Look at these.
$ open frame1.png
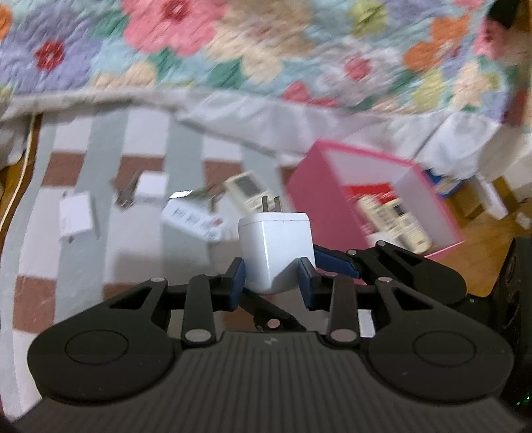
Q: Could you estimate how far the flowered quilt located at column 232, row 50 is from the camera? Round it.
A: Roughly 33 centimetres.
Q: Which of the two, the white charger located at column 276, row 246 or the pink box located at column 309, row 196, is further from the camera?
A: The pink box.
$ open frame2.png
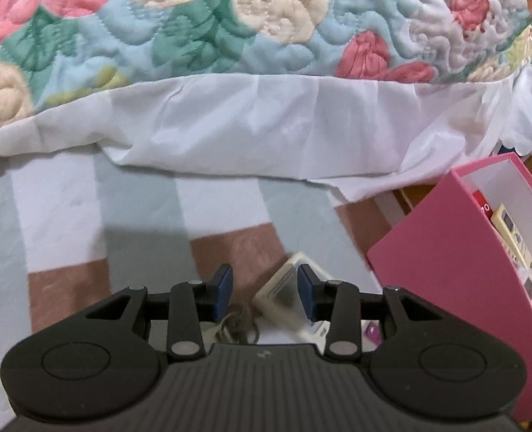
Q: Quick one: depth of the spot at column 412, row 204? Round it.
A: Roughly 28 centimetres.
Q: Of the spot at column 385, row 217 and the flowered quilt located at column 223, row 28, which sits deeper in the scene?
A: The spot at column 385, row 217.
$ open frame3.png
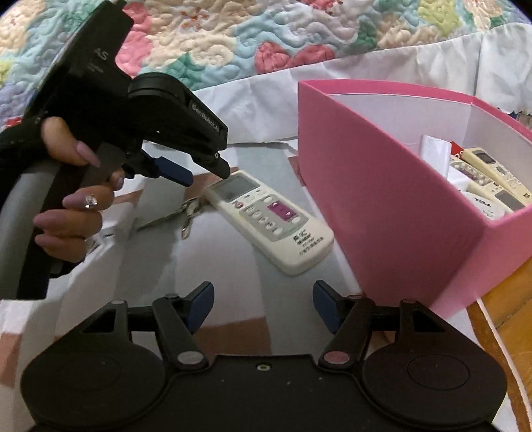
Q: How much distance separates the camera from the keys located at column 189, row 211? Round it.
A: Roughly 25 centimetres.
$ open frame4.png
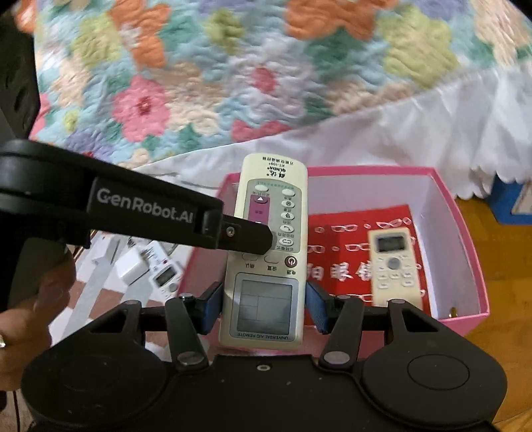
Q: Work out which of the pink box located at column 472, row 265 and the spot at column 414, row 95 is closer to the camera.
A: The pink box located at column 472, row 265.
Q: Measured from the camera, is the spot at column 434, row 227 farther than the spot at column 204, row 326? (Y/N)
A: Y.
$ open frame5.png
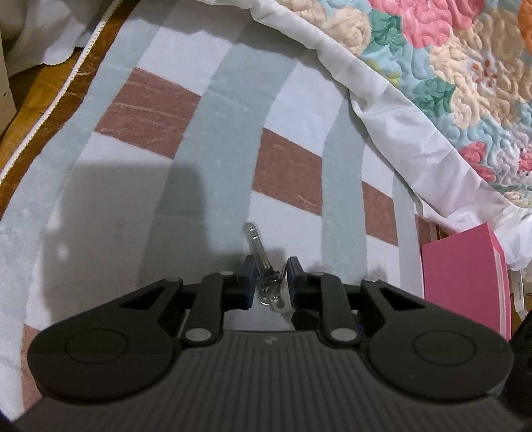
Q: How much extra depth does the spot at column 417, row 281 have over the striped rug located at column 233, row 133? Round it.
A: Roughly 8 centimetres.
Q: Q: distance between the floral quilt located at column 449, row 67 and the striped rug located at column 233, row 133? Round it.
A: Roughly 26 centimetres.
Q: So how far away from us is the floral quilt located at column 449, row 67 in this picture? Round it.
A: Roughly 19 centimetres.
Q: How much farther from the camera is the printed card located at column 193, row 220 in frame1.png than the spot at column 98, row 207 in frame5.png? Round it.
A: 19 centimetres.
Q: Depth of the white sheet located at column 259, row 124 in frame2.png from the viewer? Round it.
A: Roughly 18 centimetres.
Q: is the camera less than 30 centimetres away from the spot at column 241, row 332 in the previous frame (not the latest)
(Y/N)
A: Y.
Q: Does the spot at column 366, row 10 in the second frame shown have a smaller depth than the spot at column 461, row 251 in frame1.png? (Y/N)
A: Y.
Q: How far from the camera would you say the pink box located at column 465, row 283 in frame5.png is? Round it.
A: Roughly 23 centimetres.
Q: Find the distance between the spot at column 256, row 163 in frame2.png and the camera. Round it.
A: Roughly 21 centimetres.
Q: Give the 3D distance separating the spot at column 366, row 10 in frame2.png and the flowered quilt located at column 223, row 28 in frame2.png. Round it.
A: Roughly 10 centimetres.
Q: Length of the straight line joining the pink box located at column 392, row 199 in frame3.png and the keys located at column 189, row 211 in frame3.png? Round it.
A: Roughly 20 centimetres.
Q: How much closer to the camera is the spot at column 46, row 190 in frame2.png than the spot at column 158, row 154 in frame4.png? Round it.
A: 33 centimetres.
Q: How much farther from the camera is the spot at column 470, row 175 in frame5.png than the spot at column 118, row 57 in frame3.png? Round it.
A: 4 centimetres.
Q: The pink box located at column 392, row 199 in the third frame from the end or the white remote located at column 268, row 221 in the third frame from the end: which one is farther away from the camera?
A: The white remote.
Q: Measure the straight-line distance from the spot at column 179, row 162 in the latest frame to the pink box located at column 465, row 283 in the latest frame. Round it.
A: Roughly 35 centimetres.
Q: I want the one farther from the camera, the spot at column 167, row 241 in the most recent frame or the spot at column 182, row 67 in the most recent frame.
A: The spot at column 182, row 67 in the most recent frame.
